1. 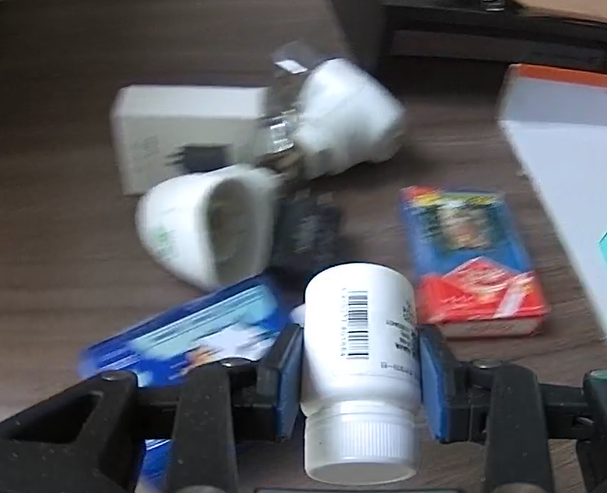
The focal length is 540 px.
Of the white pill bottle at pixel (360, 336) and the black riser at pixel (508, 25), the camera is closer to the white pill bottle.
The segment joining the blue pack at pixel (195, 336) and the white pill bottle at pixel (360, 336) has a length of 9.7 cm.
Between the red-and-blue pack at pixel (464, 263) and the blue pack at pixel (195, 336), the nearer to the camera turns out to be the blue pack.
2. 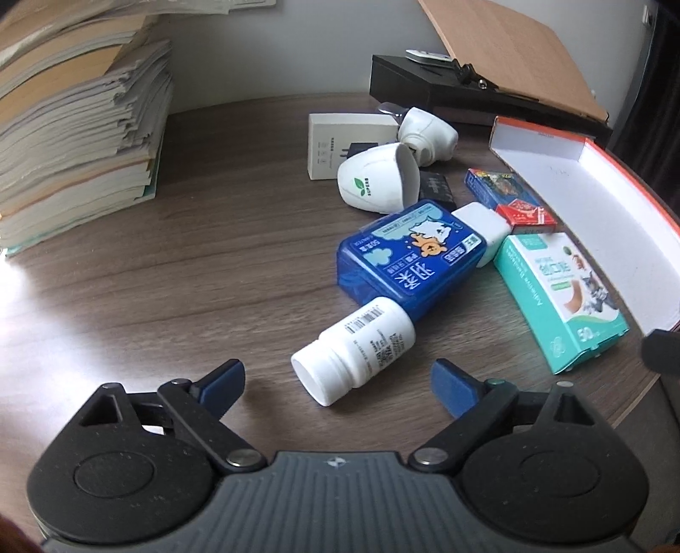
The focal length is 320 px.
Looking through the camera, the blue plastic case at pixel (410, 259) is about 17.4 cm away.
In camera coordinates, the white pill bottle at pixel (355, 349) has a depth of 13.9 cm.
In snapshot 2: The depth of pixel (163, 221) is 23.5 cm.
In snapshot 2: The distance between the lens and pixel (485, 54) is 32.7 cm.
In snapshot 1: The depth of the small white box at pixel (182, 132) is 26.6 cm.
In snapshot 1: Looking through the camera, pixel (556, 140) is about 36.3 cm away.
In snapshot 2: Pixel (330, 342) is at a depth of 14.1 cm.
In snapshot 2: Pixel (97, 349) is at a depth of 15.8 cm.
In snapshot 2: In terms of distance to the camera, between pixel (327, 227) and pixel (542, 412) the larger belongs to pixel (327, 227).
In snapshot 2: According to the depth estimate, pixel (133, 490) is 4.2 cm from the camera.
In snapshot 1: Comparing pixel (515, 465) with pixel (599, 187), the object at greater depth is pixel (599, 187).
